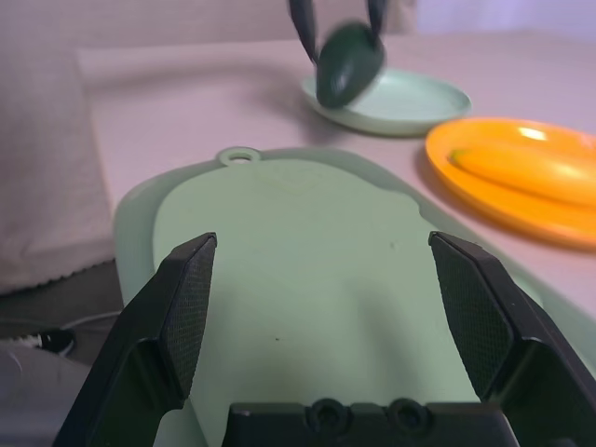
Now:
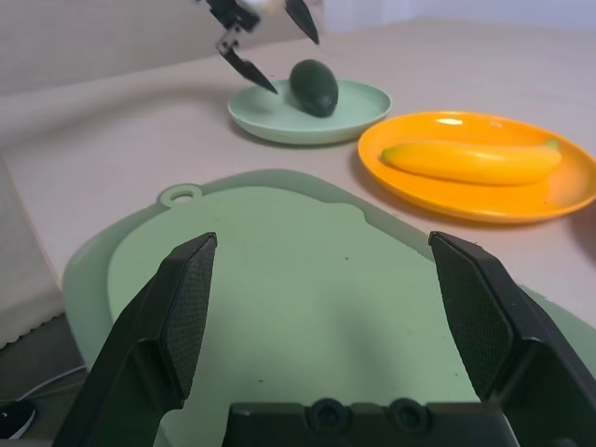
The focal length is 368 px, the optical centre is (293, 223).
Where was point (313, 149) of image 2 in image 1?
[378, 137]
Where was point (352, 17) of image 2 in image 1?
[444, 17]
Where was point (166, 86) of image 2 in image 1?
[245, 58]
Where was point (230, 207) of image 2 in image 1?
[284, 176]
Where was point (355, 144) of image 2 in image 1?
[423, 139]
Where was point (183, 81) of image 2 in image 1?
[262, 56]
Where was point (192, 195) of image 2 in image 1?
[250, 158]
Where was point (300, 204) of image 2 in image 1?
[354, 186]
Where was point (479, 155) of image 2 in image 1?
[560, 168]
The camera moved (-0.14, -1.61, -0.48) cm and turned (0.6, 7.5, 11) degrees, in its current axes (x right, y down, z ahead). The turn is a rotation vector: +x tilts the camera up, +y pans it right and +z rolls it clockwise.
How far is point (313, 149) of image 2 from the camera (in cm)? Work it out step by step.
Same point in image 1: (378, 137)
Lens distortion: small
Without the rotation = (378, 137) rotated by (-0.6, -7.5, -11) degrees = (312, 133)
Shift in y = 133 - 149 = -16 px
Pixels from centre = 133 - 223 = -90 px
Depth = (focal length * move down - pixels from centre * move ahead) / shift = (368 * (-1.61) - (-90) * (-0.48)) / (-16) = (-592.48 - 43.2) / (-16) = -635.68 / (-16) = 39.7 cm
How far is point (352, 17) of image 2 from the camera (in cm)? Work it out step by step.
Same point in image 1: (444, 17)
Lens distortion: small
Without the rotation = (444, 17) rotated by (-0.6, -7.5, -11) degrees = (351, 10)
Shift in y = 10 - 17 = -7 px, too small to triangulate
Depth ≈ 104.1 cm
